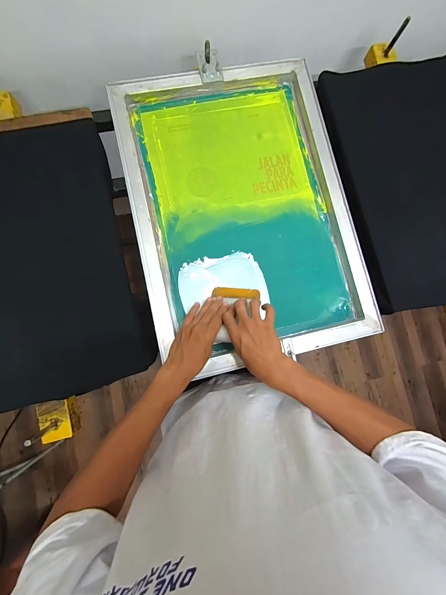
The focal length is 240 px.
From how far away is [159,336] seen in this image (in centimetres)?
48.2

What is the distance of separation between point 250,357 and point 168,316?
0.196 meters

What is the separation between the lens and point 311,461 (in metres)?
0.240

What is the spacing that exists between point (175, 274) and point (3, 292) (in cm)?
33.6

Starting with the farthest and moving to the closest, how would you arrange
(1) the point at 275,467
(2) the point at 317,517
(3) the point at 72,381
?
(3) the point at 72,381, (1) the point at 275,467, (2) the point at 317,517

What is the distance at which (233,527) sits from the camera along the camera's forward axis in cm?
18.6

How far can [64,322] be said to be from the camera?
21.64 inches

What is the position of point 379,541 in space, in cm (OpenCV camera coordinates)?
(10.7, 16.8, 16.6)

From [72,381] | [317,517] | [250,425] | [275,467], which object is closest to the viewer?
[317,517]

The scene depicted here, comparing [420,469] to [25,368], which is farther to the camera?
[25,368]

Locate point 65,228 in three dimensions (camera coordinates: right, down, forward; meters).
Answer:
(-0.363, -0.160, 0.559)

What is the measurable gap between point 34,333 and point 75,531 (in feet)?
1.285

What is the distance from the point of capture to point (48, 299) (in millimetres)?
532

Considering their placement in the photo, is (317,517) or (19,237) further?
(19,237)

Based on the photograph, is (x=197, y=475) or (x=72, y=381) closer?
(x=197, y=475)

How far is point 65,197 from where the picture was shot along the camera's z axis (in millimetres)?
551

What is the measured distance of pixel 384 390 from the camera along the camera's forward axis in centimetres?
137.8

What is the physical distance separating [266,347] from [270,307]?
0.074 m

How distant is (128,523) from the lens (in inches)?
9.21

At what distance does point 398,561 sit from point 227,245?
1.609 feet

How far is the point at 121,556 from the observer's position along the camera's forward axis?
0.652ft

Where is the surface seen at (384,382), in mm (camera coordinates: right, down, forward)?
(922, 484, 1380)

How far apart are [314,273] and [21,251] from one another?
62.6 cm
